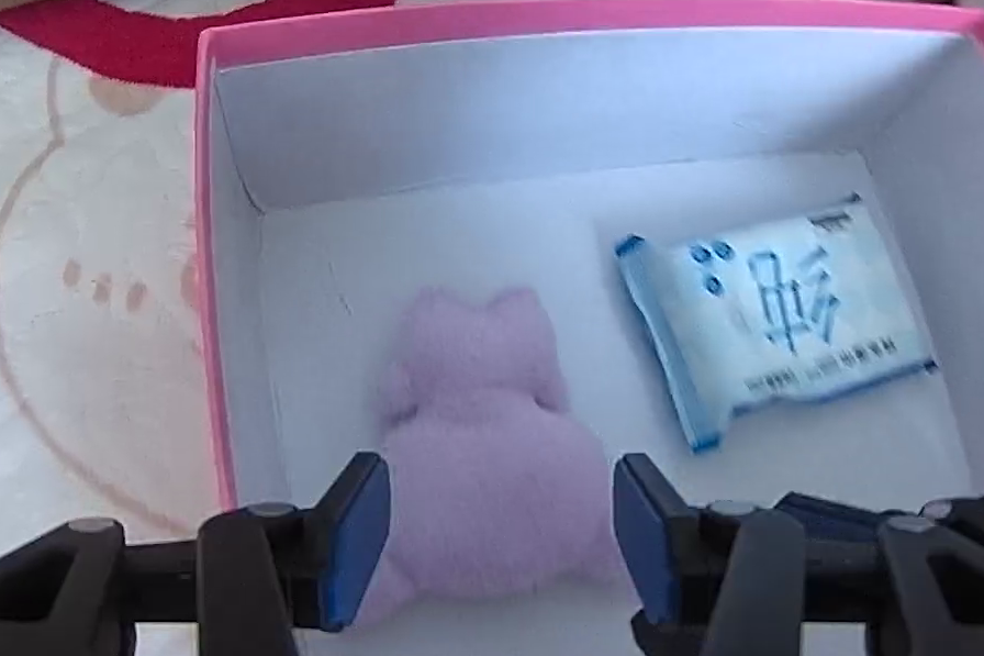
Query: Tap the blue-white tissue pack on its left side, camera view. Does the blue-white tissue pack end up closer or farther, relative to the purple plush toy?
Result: farther
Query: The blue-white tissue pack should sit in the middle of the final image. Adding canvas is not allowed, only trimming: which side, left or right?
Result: left
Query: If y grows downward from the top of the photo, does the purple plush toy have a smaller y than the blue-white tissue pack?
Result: no
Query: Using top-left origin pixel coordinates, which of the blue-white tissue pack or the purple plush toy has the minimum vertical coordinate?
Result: the blue-white tissue pack
